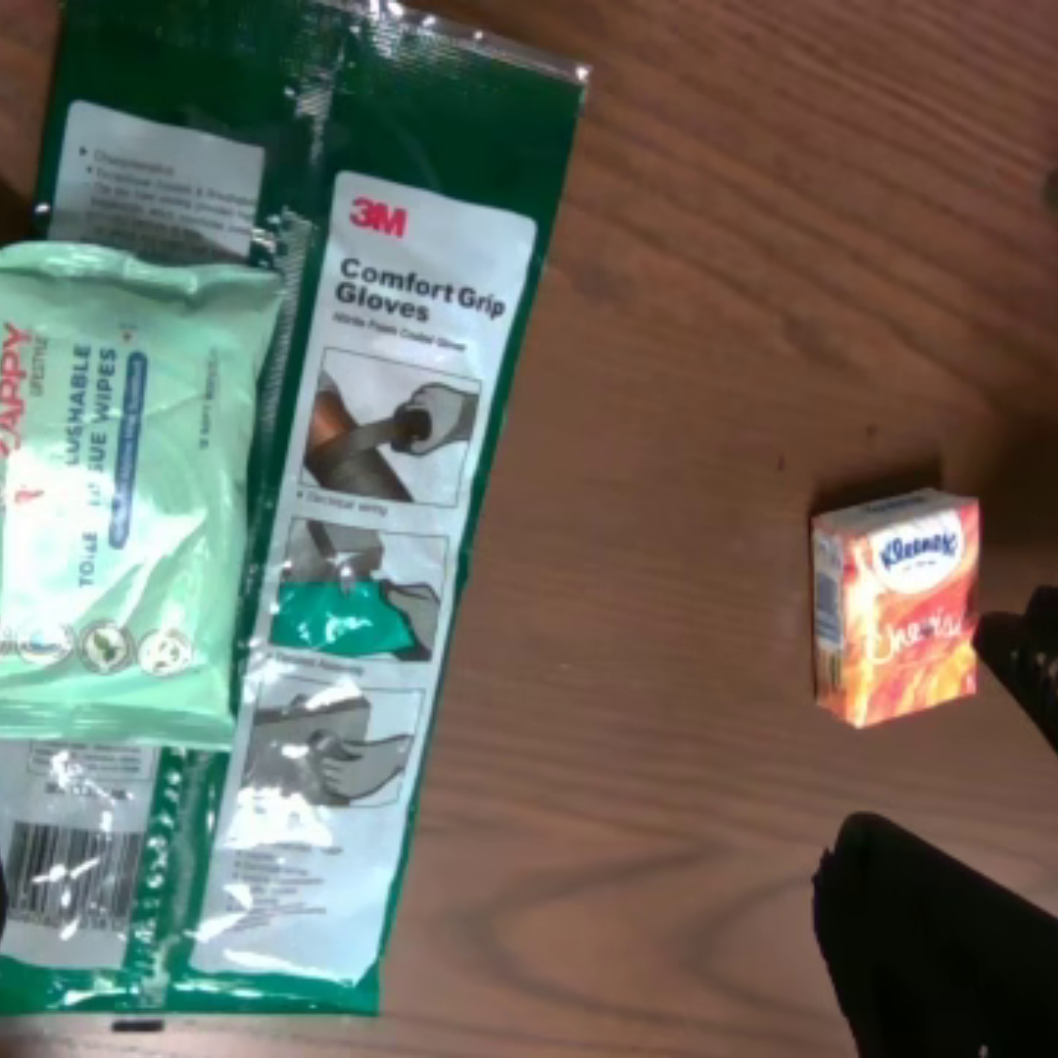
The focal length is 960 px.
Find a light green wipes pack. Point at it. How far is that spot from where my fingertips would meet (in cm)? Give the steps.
Where the fingertips would meet: pixel (397, 868), depth ≈ 9.5 cm
Light green wipes pack: pixel (113, 342), depth ≈ 22.4 cm
Ahead = object depth - fingertip depth = 22.4 - 9.5 = 12.9 cm
Right of the fingertips ≈ -6.8 cm
Down from the fingertips ≈ -7.8 cm
Distance = √(ahead² + right² + down²) = √(12.9² + (-6.8)² + (-7.8)²) = 16.5 cm
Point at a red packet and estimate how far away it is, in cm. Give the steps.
Location: (897, 545)
Edges: (895, 498), (900, 716)
Size in pixels = √((900 - 895)² + (716 - 498)²) = 218 px
Real size ≈ 7.8 cm
Distance from the camera = focal length · real size / size in pixels = 960 · 7.8 / 218 = 34.3 cm
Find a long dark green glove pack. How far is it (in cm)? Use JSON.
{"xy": [321, 142], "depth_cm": 25.0}
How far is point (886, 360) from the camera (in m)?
0.330
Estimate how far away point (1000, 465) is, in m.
0.356
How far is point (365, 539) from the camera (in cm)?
27.1
